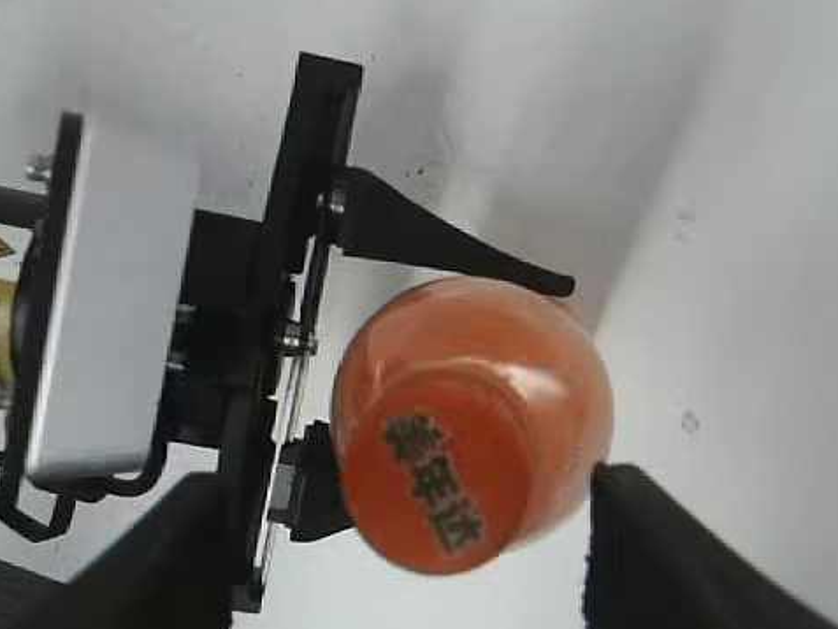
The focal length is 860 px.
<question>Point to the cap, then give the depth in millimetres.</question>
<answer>(433,485), 127 mm</answer>
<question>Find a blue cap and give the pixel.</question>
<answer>There isn't a blue cap in this view.</answer>
